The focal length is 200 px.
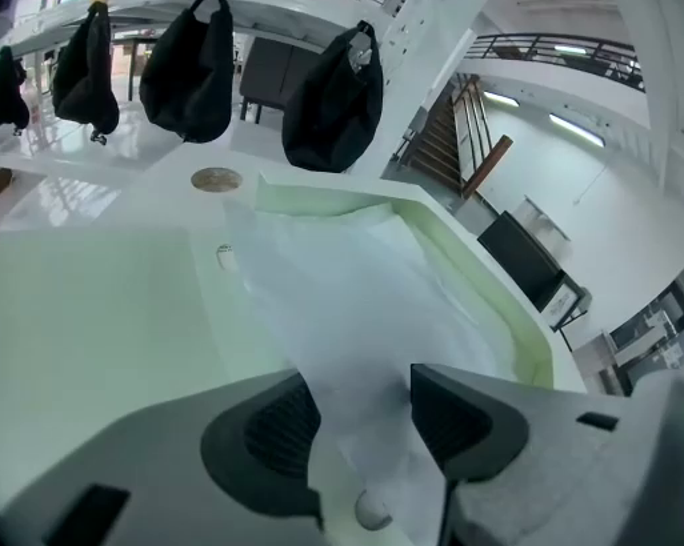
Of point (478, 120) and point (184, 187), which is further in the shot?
point (478, 120)

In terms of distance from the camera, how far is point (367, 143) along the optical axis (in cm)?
30.7

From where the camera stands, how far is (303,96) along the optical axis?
0.227 metres

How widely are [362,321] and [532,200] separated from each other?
4.367 metres

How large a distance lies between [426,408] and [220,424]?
0.269 ft

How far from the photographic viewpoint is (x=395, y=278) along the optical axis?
0.143m

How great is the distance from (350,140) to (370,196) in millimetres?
168

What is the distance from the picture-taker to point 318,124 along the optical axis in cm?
27.2

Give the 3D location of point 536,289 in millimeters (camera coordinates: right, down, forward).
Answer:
(346, 32, 265)

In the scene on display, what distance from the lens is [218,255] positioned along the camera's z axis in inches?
5.77

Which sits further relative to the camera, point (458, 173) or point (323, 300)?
point (458, 173)

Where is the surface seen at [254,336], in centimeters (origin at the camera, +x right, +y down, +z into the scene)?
(-5.6, 4.0, 12.0)

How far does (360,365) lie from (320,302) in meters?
0.045

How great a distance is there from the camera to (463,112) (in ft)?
9.317

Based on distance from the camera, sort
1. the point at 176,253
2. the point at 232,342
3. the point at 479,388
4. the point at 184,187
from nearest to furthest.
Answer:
the point at 479,388 → the point at 232,342 → the point at 176,253 → the point at 184,187

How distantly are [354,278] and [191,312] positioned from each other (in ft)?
0.361

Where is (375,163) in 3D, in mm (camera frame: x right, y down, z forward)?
(136, -472, 787)

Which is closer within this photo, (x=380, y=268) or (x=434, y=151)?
(x=380, y=268)

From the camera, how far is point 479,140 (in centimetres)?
264.6

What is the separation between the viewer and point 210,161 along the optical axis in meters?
0.224

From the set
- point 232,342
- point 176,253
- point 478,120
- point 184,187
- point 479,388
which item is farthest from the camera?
point 478,120

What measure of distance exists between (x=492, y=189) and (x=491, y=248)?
14.226 ft

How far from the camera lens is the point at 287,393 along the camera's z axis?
71 millimetres
